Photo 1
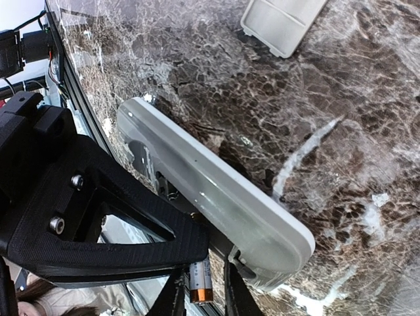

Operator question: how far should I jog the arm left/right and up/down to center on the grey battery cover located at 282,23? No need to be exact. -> Right: 3 centimetres, then up: 10 centimetres.
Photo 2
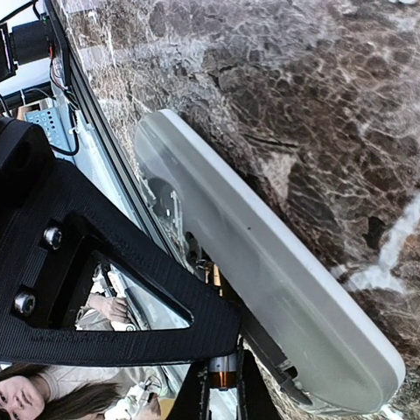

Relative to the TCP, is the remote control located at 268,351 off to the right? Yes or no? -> Yes.
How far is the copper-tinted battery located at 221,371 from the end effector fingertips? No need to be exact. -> 1 centimetre.
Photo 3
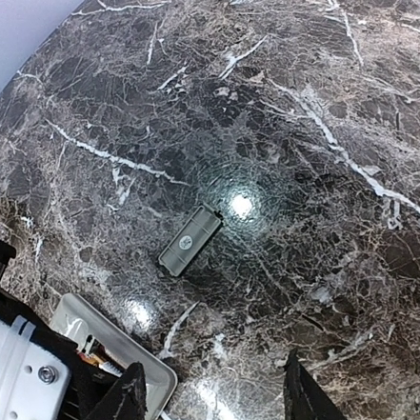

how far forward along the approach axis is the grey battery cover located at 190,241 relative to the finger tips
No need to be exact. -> 15 centimetres.
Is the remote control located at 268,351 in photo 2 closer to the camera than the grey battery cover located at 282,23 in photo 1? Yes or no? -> No.
